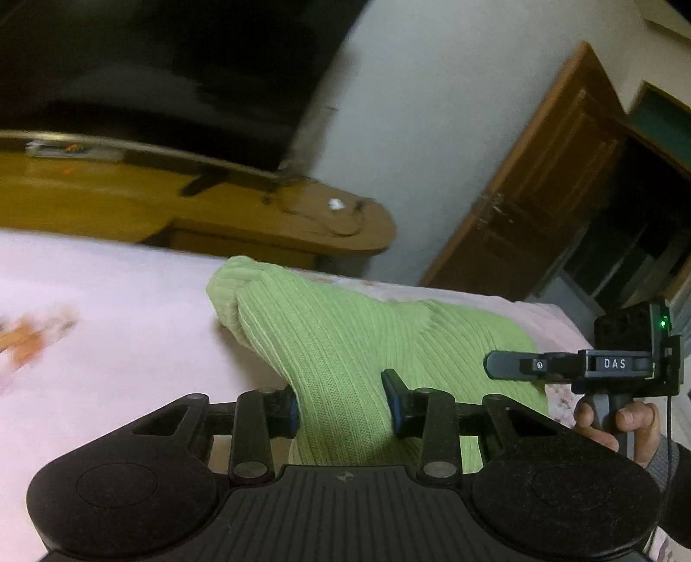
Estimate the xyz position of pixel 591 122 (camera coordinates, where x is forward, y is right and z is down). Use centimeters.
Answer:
(108.7, 120.6, -87.0)

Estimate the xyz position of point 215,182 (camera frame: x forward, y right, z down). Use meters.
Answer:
(0.716, -0.325, -0.283)

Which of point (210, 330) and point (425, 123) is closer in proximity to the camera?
point (210, 330)

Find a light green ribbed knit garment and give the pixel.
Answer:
(345, 333)

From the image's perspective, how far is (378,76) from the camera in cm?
89.6

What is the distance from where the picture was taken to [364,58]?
83.5cm

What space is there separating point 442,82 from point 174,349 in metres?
1.22

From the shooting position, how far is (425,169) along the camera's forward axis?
1.24 m

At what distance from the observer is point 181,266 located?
339 mm

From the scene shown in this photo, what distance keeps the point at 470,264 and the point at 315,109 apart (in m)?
1.09

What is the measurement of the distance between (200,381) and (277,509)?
23.3 centimetres

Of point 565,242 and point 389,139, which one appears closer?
point 389,139

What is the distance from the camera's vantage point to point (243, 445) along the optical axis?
70 millimetres

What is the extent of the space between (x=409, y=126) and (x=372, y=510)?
49.10 inches

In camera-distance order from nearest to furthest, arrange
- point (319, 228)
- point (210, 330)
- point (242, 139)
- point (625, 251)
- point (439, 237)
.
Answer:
point (210, 330), point (242, 139), point (319, 228), point (439, 237), point (625, 251)

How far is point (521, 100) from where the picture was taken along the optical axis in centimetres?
111.4

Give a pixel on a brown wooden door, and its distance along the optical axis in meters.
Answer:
[531,181], 1.284 meters

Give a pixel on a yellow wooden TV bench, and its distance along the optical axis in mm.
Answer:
[129,203], 512 mm

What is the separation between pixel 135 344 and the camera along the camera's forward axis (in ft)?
0.77

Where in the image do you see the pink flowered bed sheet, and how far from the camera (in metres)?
[108,311], 0.237 metres

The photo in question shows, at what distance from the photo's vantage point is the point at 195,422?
77 mm
